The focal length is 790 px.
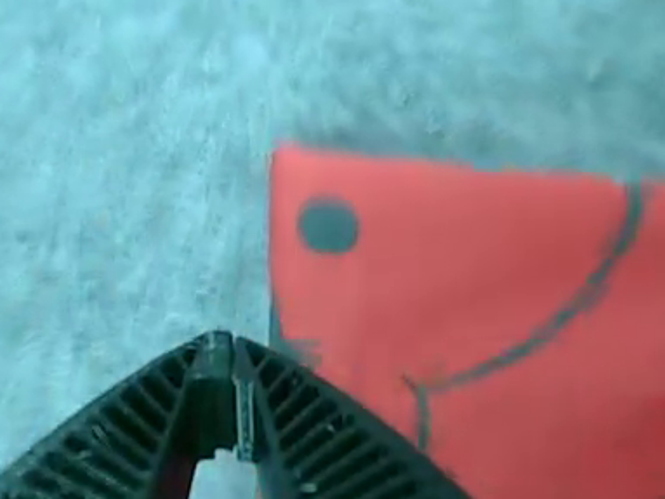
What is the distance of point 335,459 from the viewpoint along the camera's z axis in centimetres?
9.9

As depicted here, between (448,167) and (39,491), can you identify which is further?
(448,167)

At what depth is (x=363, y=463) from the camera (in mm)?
99

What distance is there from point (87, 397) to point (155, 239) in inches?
1.36

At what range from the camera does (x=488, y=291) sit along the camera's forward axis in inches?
5.42

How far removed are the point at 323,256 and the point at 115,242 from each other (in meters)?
0.04

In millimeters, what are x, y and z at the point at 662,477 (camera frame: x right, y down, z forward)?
(56, 39, 142)

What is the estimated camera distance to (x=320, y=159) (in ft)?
0.47

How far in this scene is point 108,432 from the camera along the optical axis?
100 mm

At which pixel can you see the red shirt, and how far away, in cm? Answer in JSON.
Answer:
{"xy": [507, 332], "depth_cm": 13.8}

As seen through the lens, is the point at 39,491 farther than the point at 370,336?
No

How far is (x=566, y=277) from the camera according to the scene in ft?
0.45

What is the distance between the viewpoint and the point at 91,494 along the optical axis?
0.09m

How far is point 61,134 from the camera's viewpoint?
149mm

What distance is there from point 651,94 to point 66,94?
11.4cm

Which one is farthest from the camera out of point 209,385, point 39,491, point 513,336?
point 513,336

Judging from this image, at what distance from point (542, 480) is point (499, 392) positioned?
0.056 ft

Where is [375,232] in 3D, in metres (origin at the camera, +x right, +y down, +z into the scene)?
(0.007, -0.003, 0.138)
